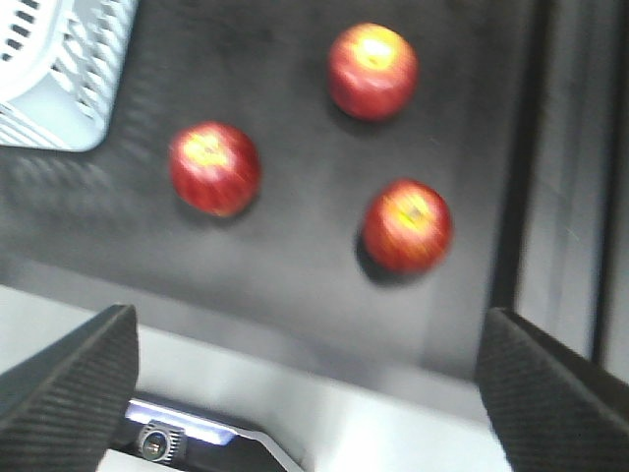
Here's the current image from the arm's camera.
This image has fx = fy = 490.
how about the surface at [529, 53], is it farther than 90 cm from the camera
no
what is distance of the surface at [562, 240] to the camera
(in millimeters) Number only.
364
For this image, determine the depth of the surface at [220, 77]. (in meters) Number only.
0.485
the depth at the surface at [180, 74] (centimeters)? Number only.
48.7
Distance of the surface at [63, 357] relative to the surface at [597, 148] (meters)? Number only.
0.404
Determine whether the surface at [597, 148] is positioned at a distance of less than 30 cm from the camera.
no
